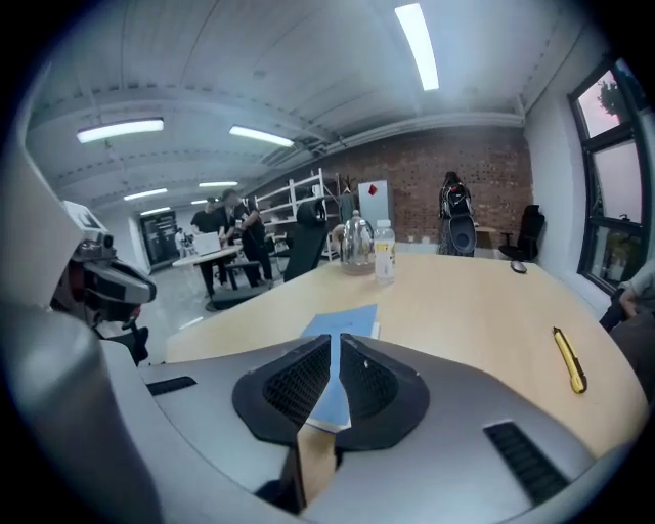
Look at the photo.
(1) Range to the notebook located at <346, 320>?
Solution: 30.7 centimeters
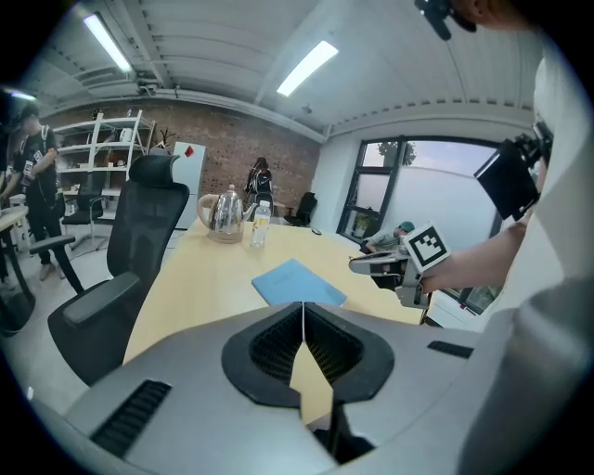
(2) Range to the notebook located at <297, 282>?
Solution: 40.3 centimeters
